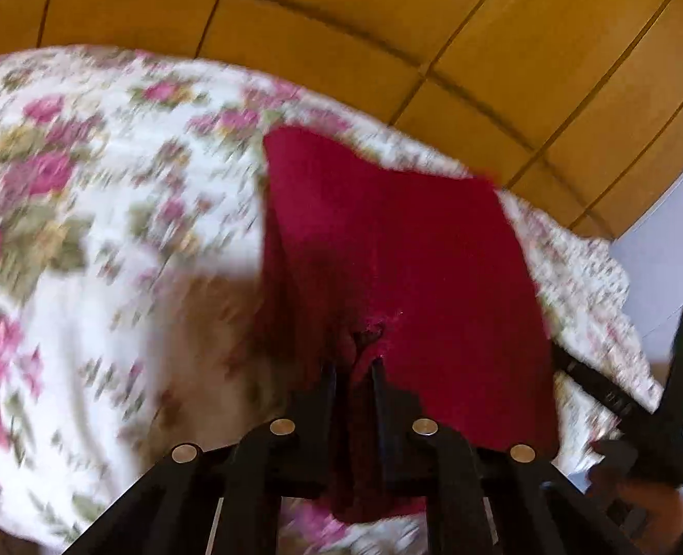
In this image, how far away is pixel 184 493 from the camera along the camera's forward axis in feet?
0.16

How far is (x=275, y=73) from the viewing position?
1.602ft

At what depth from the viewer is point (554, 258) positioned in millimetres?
660

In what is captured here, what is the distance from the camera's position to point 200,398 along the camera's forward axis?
0.473 ft

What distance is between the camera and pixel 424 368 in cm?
19.4

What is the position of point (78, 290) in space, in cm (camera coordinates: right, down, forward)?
(-15.3, 0.6, 13.9)

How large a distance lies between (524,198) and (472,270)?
2.336 ft

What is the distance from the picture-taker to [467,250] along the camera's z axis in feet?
0.85

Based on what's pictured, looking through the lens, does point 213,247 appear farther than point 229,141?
No

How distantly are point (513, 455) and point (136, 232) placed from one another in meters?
0.23

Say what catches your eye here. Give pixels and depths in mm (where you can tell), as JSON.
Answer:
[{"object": "floral bedspread", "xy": [69, 233]}, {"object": "wooden panelled wardrobe", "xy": [405, 21], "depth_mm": 425}, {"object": "dark red garment", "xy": [405, 264]}]

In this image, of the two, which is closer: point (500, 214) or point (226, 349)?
point (226, 349)

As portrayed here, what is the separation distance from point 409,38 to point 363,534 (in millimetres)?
669

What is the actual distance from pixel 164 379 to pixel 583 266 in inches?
44.06

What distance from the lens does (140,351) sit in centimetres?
14.3

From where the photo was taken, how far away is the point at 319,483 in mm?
59

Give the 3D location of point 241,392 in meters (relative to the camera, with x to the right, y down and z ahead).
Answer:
(-0.054, 0.061, 0.157)

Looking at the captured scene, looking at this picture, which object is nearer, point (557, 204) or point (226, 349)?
point (226, 349)
